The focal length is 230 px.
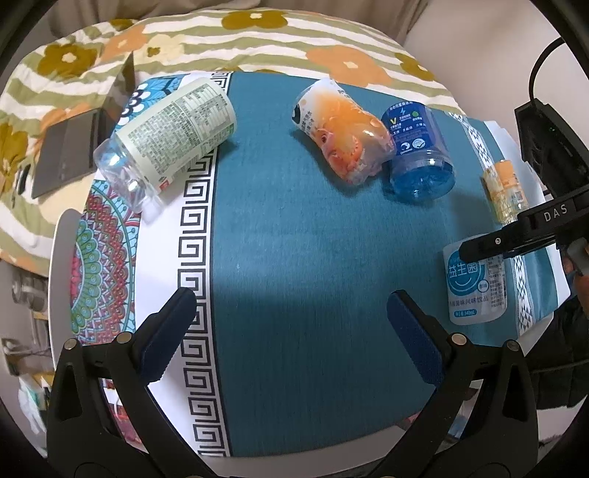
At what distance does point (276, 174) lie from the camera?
19.1cm

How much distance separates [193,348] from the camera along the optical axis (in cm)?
13.3

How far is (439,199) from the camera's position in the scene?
0.721 feet

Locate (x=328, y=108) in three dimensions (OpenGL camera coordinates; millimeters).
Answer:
(28, 94, -162)

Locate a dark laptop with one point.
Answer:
[77, 143]

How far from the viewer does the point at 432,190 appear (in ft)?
0.621

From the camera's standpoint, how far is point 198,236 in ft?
0.529

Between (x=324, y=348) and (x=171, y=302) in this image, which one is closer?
(x=171, y=302)

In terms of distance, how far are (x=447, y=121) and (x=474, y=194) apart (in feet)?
0.483

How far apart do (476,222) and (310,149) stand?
0.757 ft

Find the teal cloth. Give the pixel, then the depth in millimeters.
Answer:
[295,257], 170 millimeters

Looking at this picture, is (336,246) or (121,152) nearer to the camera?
(121,152)

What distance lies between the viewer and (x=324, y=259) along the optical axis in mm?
173

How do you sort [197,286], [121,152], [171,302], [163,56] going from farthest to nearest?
[163,56]
[197,286]
[121,152]
[171,302]

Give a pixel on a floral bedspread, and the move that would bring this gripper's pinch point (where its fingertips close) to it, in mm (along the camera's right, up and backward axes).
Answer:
[258,40], offset (-118, 659, -435)

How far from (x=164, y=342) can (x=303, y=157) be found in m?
0.181

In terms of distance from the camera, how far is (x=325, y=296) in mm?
163

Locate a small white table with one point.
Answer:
(63, 235)

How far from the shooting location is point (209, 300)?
0.484 ft

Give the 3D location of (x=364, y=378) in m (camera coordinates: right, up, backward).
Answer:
(0.057, -0.121, -0.144)

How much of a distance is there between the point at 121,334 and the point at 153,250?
0.101m
